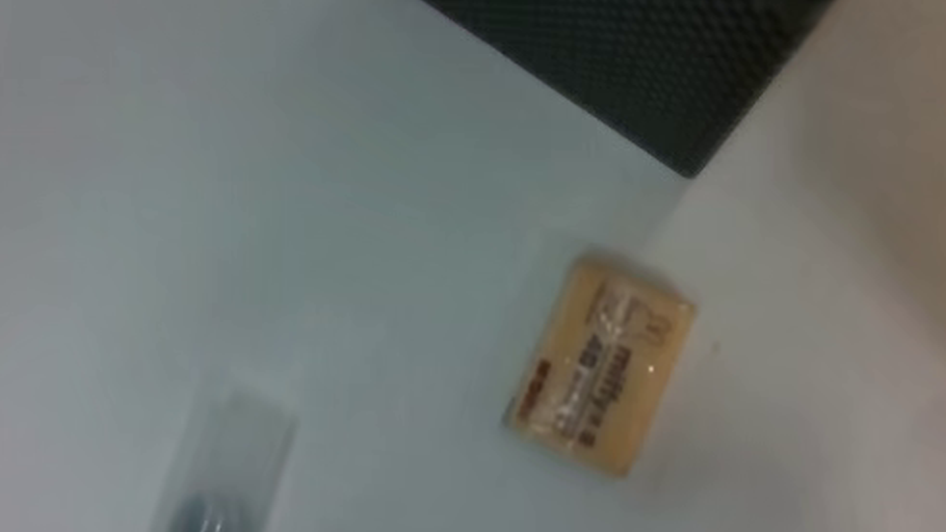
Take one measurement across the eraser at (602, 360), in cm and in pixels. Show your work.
Actual size ≈ 2.2 cm
Opposite edges: (539, 333), (663, 387)
Size in pixels = √((663 - 539)² + (387 - 333)²) = 135 px
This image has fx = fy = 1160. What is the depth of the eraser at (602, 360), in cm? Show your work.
Distance from the camera = focal length · actual size / size in pixels = 1160 · 2.2 / 135 = 18.9 cm
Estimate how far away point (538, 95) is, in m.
0.21
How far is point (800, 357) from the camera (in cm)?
20.1
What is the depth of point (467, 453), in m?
0.21
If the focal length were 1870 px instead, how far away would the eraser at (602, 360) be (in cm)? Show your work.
Distance from the camera = focal length · actual size / size in pixels = 1870 · 2.2 / 135 = 30.5 cm
